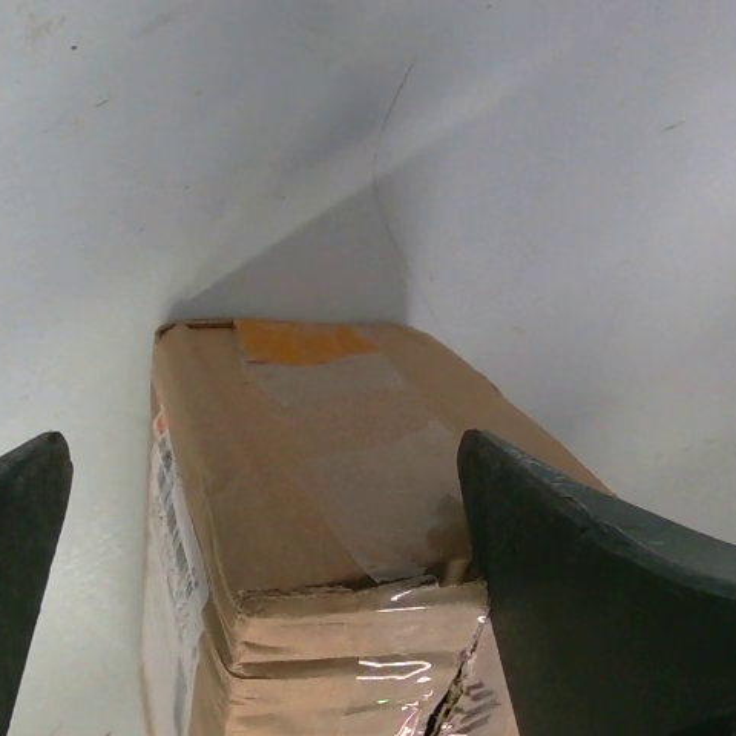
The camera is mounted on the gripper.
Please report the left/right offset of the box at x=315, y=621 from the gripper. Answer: 1.1 centimetres right.
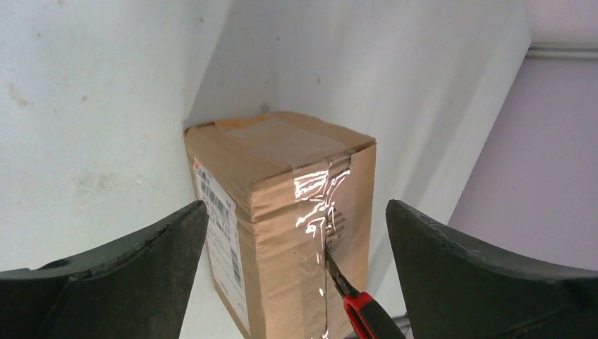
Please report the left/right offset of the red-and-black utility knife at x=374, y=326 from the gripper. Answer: 4.6 centimetres right.
